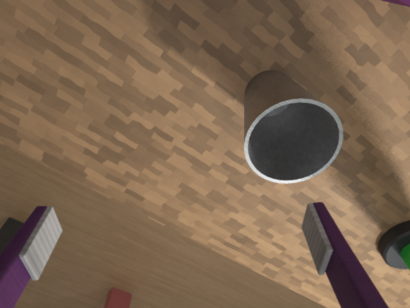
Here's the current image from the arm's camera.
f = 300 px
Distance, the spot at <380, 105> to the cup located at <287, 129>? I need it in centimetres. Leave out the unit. 11.7
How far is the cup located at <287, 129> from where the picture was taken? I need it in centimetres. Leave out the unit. 30.4
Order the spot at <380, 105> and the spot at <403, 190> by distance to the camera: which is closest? spot at <380, 105>
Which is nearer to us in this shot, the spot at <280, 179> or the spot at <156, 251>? spot at <280, 179>
